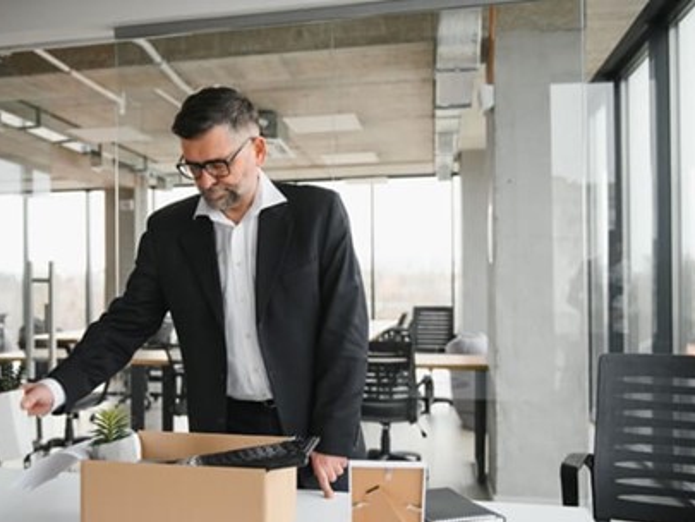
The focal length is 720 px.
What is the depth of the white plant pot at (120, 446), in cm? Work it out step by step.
Endpoints: (93, 457), (140, 442)
Actual size ≈ 9.7 cm
Apparent size = √((140 − 93)² + (457 − 442)²) = 49 px
Depth = focal length × actual size / apparent size = 720 × 9.7 / 49 = 142.5 cm
